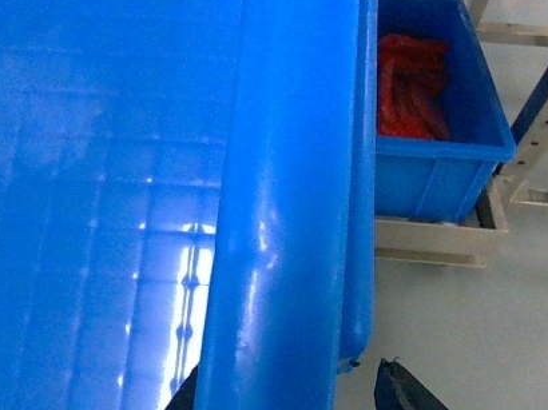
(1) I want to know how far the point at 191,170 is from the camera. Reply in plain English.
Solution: Seen from the camera, the point at 191,170 lies at a depth of 0.239m.
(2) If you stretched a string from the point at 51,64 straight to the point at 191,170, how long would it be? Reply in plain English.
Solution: The 3D distance between the point at 51,64 and the point at 191,170 comes to 0.089m.
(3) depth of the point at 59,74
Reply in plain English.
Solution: Looking through the camera, the point at 59,74 is about 0.257m away.
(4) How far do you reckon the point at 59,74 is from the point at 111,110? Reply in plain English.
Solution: A straight line from the point at 59,74 to the point at 111,110 would be 0.033m long.
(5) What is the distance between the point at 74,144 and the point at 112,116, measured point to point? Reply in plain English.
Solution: The distance from the point at 74,144 to the point at 112,116 is 0.022m.
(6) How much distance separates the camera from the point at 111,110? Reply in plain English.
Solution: In this image, the depth of the point at 111,110 is roughly 0.250m.
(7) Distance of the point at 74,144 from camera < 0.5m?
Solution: yes
